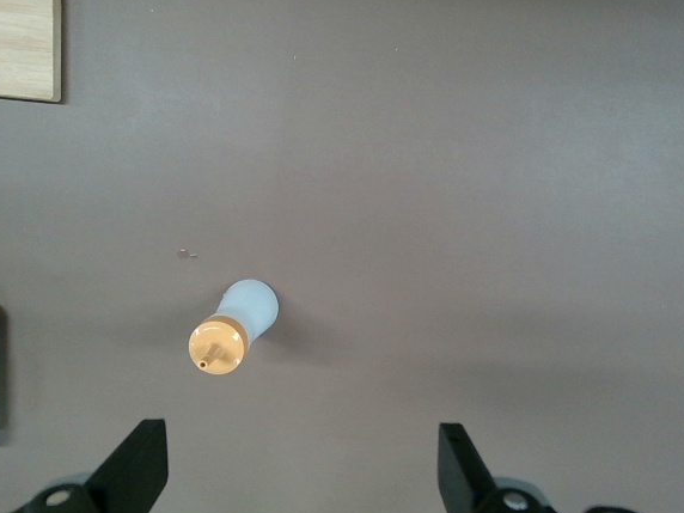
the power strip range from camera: not found
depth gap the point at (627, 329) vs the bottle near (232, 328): 15.7 centimetres
